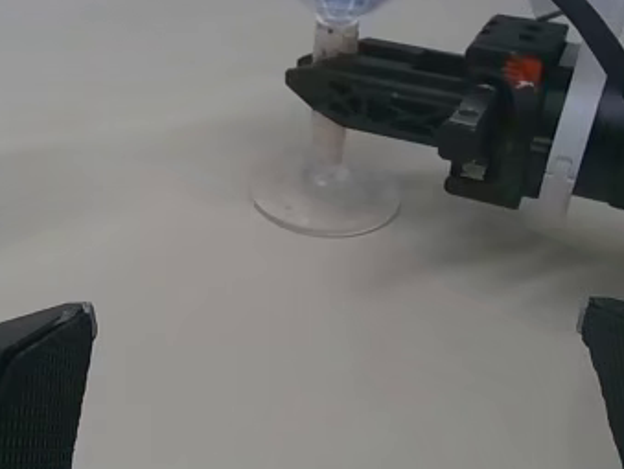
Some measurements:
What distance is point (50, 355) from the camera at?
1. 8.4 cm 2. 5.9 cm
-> 1.
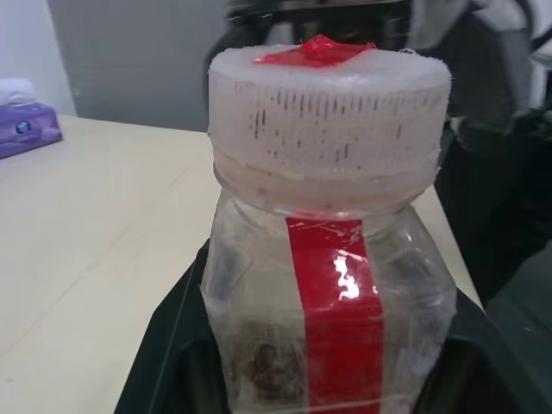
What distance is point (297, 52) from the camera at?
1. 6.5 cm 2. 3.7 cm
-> 1.
